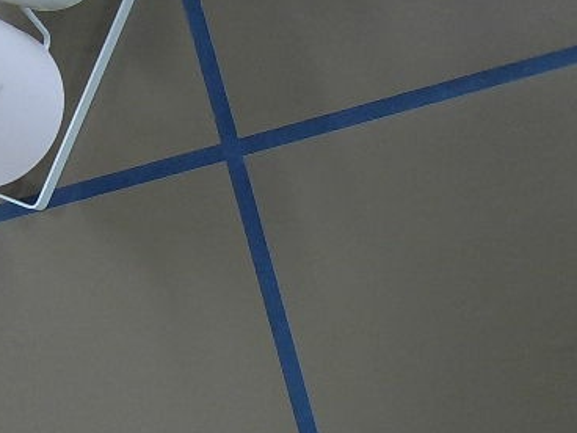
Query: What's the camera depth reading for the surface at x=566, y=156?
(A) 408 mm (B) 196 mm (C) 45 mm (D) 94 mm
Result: A
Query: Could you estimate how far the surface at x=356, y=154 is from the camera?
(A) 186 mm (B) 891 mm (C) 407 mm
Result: C
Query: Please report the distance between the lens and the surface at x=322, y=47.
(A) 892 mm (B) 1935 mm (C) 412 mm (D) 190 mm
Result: C
